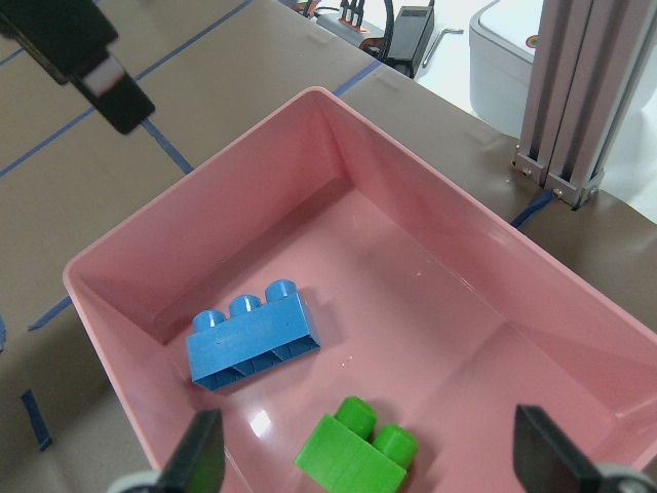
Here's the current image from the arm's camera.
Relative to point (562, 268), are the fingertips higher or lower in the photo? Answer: Lower
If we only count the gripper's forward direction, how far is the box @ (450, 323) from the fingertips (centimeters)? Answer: About 20.2 cm
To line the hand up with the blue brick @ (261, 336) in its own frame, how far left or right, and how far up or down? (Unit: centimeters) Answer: Left by 6.4 cm, then down by 3.1 cm
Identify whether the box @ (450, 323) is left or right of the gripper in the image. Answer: Right
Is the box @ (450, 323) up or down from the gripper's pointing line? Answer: Down
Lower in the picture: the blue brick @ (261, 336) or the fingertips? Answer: The fingertips
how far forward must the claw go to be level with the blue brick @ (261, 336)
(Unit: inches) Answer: About 7.7 in
